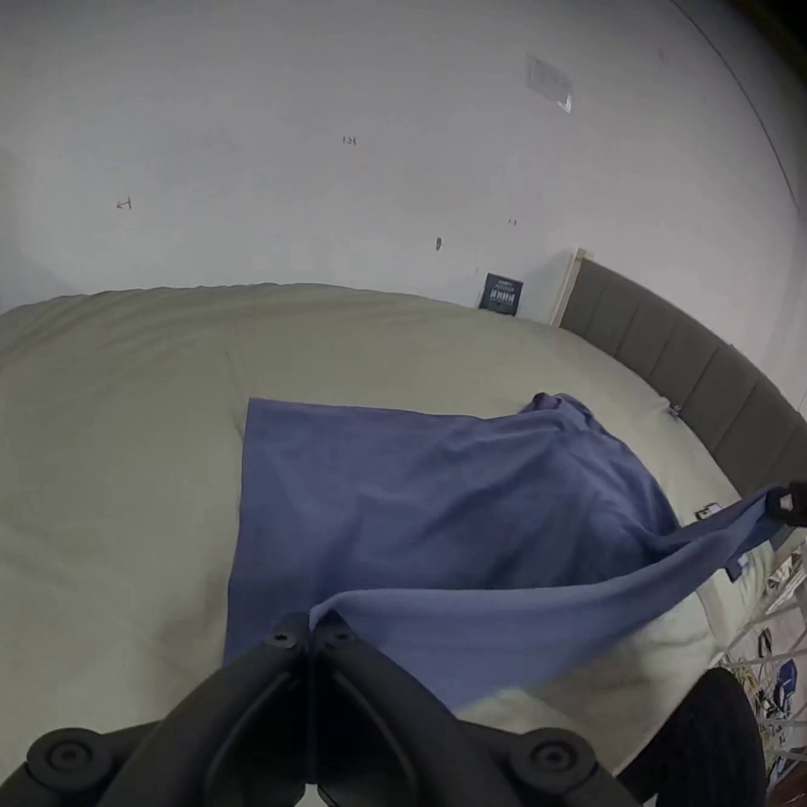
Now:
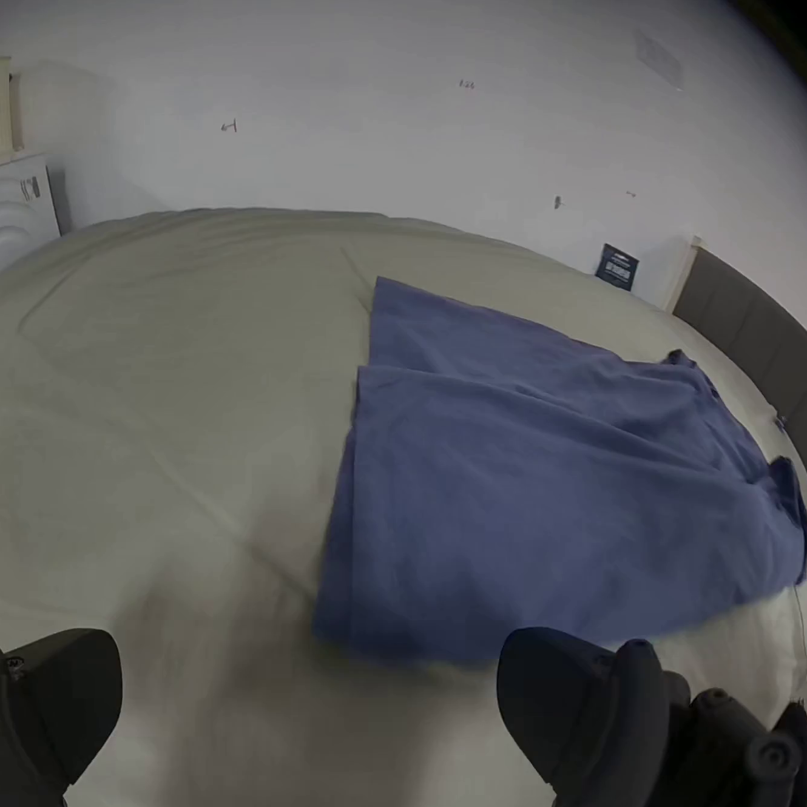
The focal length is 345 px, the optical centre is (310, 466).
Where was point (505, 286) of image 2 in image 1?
[374, 364]
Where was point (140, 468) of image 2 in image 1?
[89, 612]
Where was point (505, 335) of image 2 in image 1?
[360, 435]
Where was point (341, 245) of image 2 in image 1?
[225, 344]
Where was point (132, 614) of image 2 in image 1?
[108, 711]
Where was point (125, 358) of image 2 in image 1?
[55, 509]
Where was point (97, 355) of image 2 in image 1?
[32, 505]
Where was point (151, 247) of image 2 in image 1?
[58, 357]
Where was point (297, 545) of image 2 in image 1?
[198, 656]
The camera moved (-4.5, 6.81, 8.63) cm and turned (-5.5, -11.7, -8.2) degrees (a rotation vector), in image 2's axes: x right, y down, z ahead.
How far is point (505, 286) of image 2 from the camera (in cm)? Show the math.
In image 1: (374, 364)
Lens distortion: too large to triangulate
Depth by eye ≈ 40.5 cm
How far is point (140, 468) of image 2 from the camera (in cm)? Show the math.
In image 1: (89, 612)
Lens distortion: too large to triangulate
Depth by eye ≈ 17.5 cm
